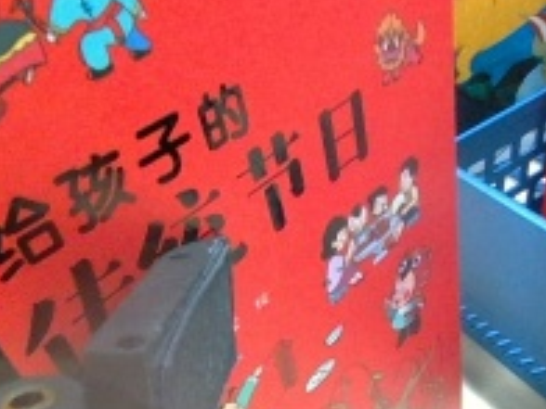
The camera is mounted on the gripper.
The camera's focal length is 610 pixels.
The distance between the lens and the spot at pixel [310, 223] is 136 millimetres.
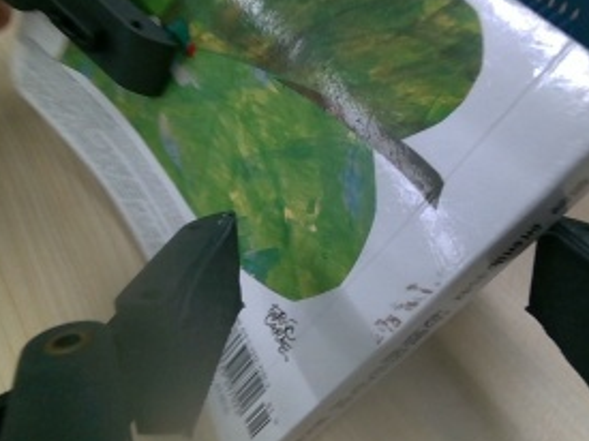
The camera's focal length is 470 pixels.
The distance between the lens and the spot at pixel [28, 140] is 241 millimetres.
